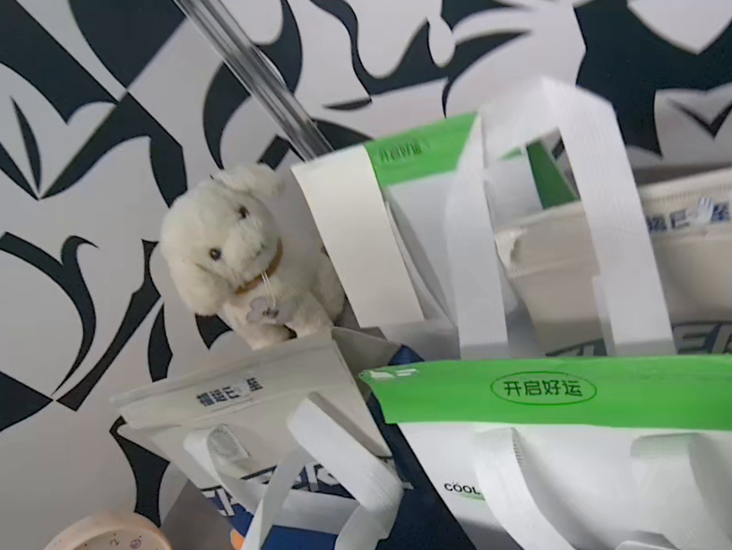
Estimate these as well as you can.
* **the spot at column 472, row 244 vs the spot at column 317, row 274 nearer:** the spot at column 472, row 244
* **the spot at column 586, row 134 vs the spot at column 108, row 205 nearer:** the spot at column 586, row 134
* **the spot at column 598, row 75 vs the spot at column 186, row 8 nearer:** the spot at column 598, row 75
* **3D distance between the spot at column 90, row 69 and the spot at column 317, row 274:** 12.7 inches
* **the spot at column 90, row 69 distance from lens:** 32.5 inches
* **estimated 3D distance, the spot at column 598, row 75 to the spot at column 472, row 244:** 16.8 inches
